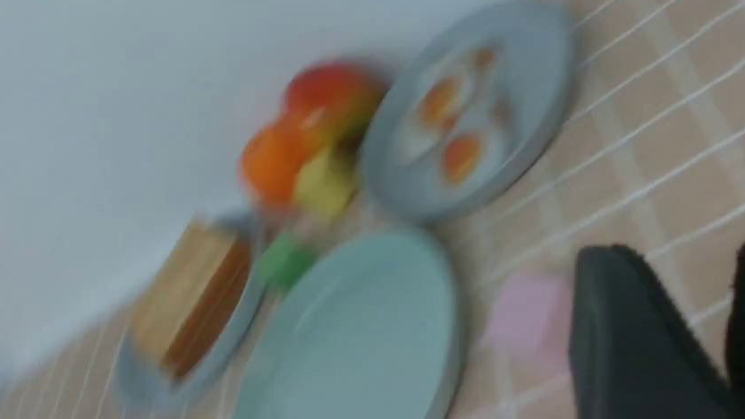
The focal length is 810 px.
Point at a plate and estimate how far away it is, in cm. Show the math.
Position in the image: (521, 28)
Edge pixels: (378, 205), (568, 15)
Span in the image = sqrt((568 - 378)**2 + (205 - 15)**2) = 269 px
Physical span ~ 17.8 cm
Distance from the camera = focal length * physical span / span in the image = 810 * 17.8 / 269 = 53.6 cm
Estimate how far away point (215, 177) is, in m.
0.747
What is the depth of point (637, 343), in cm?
8.9
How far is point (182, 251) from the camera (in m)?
0.700
